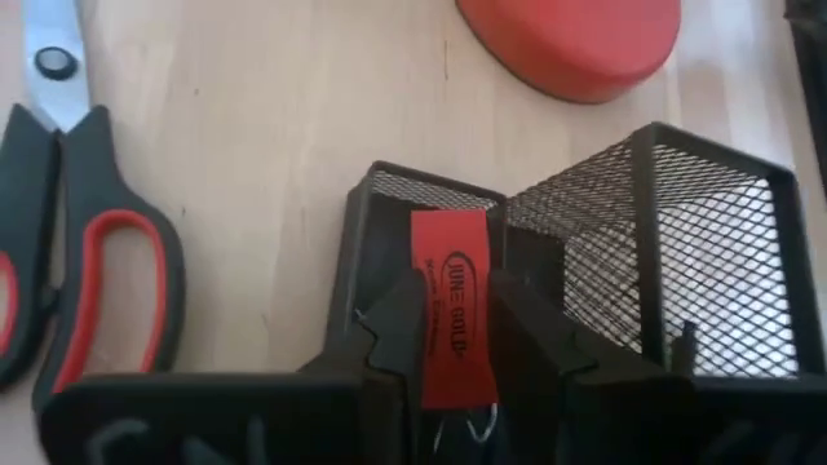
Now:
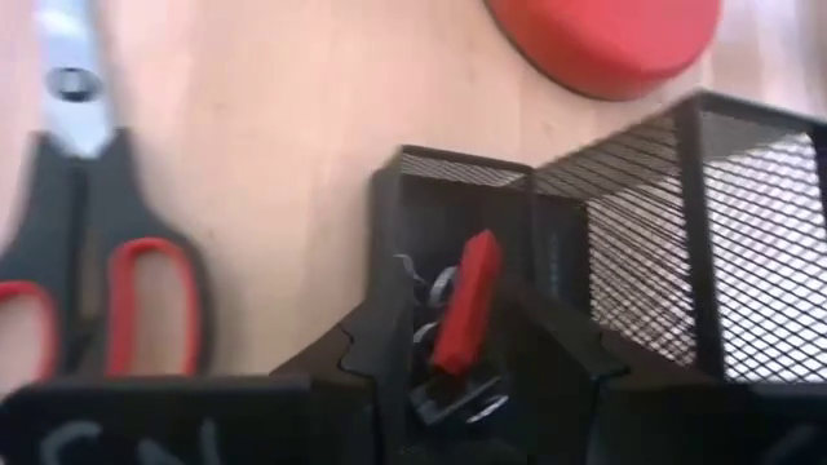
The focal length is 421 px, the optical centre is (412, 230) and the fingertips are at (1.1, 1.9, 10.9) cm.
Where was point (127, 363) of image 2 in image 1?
[92, 336]
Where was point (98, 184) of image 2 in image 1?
[73, 155]
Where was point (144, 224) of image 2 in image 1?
[118, 196]
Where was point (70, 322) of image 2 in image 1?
[37, 291]
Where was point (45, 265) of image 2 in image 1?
[12, 233]
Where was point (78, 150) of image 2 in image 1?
[55, 123]
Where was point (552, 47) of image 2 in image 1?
[524, 50]
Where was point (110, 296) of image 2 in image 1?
[78, 267]
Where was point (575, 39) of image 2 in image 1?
[546, 41]
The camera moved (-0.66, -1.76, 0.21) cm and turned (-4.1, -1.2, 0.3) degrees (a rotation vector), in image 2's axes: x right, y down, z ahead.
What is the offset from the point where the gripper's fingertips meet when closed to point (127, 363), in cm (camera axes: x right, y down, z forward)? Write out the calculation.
Same point in image 1: (92, 336)
Lens distortion: small
With the camera's turn undone = (92, 336) rotated by (4.1, 1.2, -0.3) degrees = (111, 305)
Shift in y = 305 - 363 = -58 px
Pixels from centre = 305 - 230 = 75 px
Depth = (focal length * move down - pixels from centre * move ahead) / shift = (421 * (-1.76) - 75 * 0.21) / (-58) = (-740.96 - 15.75) / (-58) = -756.71 / (-58) = 13.0 cm
Right of the camera = (x - centre x) * depth / focal length = (127 - 412) * 13.0 / 421 = -8.8 cm
Down from the camera = (y - centre y) * depth / focal length = (363 - 230) * 13.0 / 421 = 4.1 cm
Offset = (right, down, depth) - fingertips = (-8.8, 4.1, 13.0) - (1.1, 1.9, 10.9) = (-9.9, 2.2, 2.1) cm
Is that point where the fingertips would close? no
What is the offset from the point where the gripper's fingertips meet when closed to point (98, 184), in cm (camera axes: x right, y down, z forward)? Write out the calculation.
Same point in image 1: (73, 155)
Lens distortion: small
With the camera's turn undone = (73, 155) rotated by (4.1, 1.2, -0.3) degrees = (82, 127)
Shift in y = 127 - 184 = -57 px
Pixels from centre = 127 - 230 = -103 px
Depth = (focal length * move down - pixels from centre * move ahead) / shift = (421 * (-1.76) - (-103) * 0.21) / (-57) = (-740.96 - (-21.63)) / (-57) = -719.33 / (-57) = 12.6 cm
Right of the camera = (x - centre x) * depth / focal length = (98 - 412) * 12.6 / 421 = -9.4 cm
Down from the camera = (y - centre y) * depth / focal length = (184 - 230) * 12.6 / 421 = -1.4 cm
Offset = (right, down, depth) - fingertips = (-9.4, -1.4, 12.6) - (1.1, 1.9, 10.9) = (-10.5, -3.3, 1.7) cm
Is that point where the fingertips would close? no
